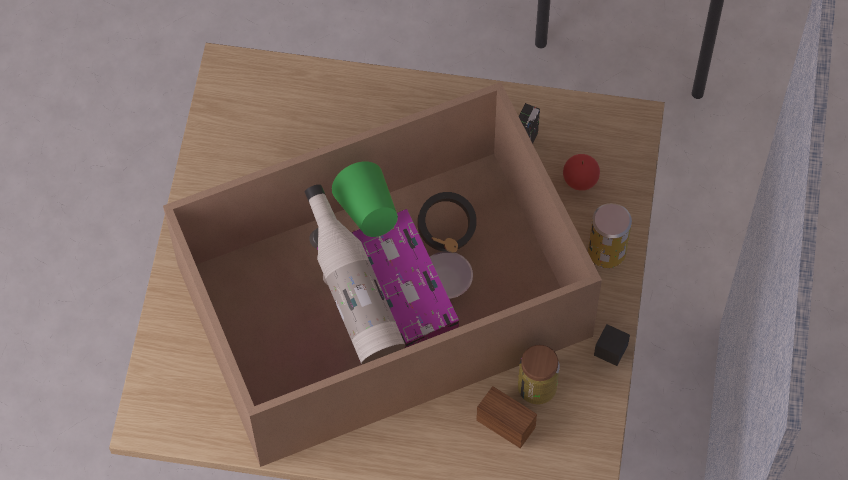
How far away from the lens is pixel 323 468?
3.466 m

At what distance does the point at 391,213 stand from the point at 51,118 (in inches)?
63.24

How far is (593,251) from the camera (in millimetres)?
3596

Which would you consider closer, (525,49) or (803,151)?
(803,151)

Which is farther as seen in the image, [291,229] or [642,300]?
[642,300]

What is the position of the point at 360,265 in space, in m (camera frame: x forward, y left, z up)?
(3.373, 0.101, -0.041)

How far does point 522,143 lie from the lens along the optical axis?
11.476 ft

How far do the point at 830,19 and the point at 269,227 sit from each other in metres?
1.014

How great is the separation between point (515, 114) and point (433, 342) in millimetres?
436

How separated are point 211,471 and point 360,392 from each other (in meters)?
1.135

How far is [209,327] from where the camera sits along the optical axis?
3424 mm

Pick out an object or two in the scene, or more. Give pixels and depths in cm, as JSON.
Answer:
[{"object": "can", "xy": [609, 235], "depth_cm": 352.1}]

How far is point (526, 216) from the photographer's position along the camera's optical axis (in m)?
3.662

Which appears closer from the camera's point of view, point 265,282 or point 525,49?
point 265,282

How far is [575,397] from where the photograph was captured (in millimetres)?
3520

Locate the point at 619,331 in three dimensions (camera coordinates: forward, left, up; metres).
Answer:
(3.527, -0.326, -0.152)

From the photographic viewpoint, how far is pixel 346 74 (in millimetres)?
3807

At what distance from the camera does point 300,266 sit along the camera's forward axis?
3.630 metres
